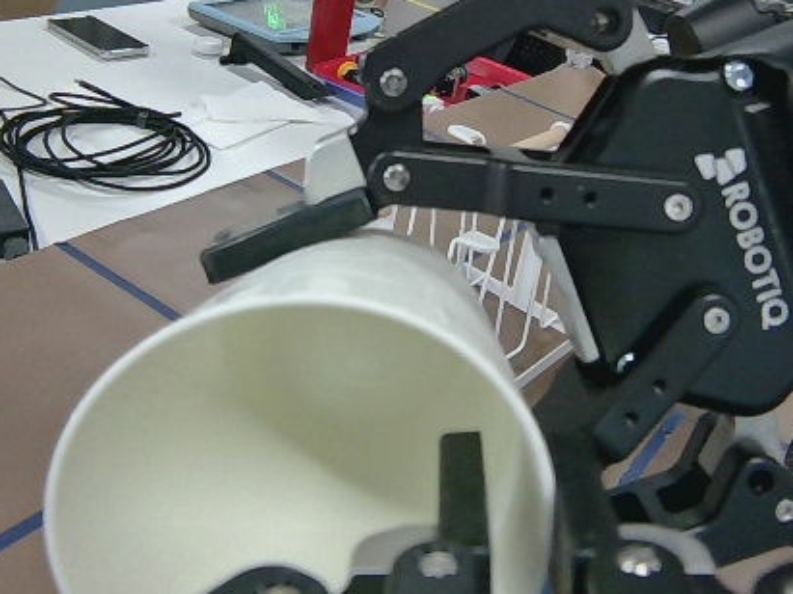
Say the depth of the cup at pixel (261, 432). [metres]
Answer: About 0.209 metres
What side-to-side motion aligns the claw with the cup at pixel (261, 432) in metres?
Answer: 0.058 metres left
